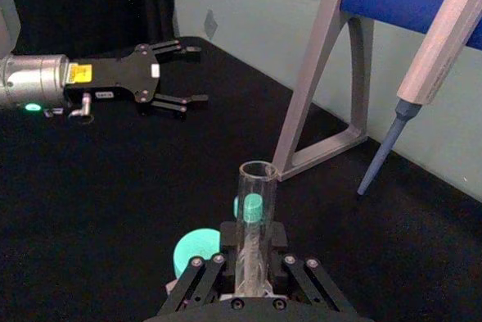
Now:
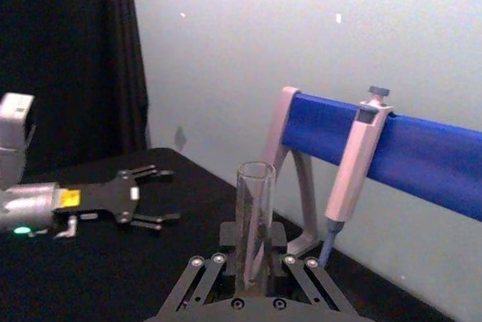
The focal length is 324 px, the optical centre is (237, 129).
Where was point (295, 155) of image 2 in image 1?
[353, 28]
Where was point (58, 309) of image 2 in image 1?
[83, 189]
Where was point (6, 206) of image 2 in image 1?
[8, 78]
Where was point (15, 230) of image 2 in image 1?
[25, 107]
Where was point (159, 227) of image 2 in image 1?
[184, 109]
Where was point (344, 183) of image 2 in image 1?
[432, 51]
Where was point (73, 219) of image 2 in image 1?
[86, 97]
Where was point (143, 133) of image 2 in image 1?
[170, 21]
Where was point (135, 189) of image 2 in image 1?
[155, 66]
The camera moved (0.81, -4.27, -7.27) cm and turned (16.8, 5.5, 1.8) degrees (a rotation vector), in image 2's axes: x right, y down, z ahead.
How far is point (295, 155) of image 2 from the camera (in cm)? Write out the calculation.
In image 1: (353, 28)
Lens distortion: small
With the camera's turn undone = (353, 28) rotated by (-16.8, -5.5, -1.8) degrees = (313, 125)
Parallax in y = 125 - 155 = -30 px
Pixels from centre = 125 - 129 = -4 px
Depth = (focal length × move down - pixels from centre × move ahead) / parallax = (324 × (-4.27) - (-4) × (-7.27)) / (-30) = (-1383.48 - 29.08) / (-30) = -1412.56 / (-30) = 47.1 cm
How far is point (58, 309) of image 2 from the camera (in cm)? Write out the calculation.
In image 1: (83, 189)
Lens distortion: small
With the camera's turn undone = (83, 189) rotated by (-16.8, -5.5, -1.8) degrees = (26, 310)
Parallax in x = 26 - 58 = -32 px
Pixels from centre = 26 - 237 = -211 px
Depth = (focal length × move right - pixels from centre × move ahead) / parallax = (324 × 0.81 - (-211) × (-7.27)) / (-32) = (262.44 - 1533.97) / (-32) = -1271.53 / (-32) = 39.7 cm
